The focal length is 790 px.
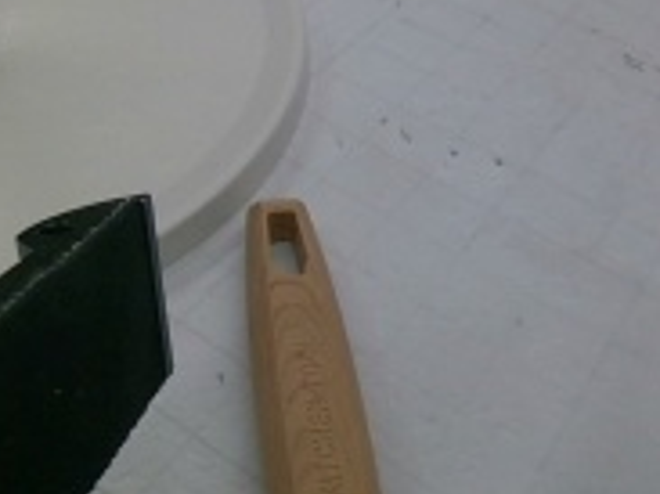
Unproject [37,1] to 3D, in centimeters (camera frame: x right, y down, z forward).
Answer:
(-9.4, -8.1, 26.9)

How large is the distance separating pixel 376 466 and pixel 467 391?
33mm

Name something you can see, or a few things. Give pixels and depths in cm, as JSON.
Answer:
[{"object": "handle", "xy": [319, 441], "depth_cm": 16.7}]

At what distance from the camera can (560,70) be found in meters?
0.263

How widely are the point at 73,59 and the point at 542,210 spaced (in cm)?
15.0

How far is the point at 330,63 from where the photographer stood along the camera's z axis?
266 mm

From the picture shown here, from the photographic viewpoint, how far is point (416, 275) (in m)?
0.213

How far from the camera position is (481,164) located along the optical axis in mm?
237

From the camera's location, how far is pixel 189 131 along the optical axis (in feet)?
0.764

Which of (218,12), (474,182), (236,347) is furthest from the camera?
(218,12)

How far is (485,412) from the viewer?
188 mm

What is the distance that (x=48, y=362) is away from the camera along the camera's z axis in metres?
0.077

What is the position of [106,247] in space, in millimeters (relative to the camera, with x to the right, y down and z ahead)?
(-22, 0, 86)

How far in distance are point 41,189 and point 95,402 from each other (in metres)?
0.151

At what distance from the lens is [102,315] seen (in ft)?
0.280

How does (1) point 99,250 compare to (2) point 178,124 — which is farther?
(2) point 178,124

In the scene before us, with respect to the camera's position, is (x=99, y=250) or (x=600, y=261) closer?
(x=99, y=250)

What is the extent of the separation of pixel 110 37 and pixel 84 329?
0.196 m
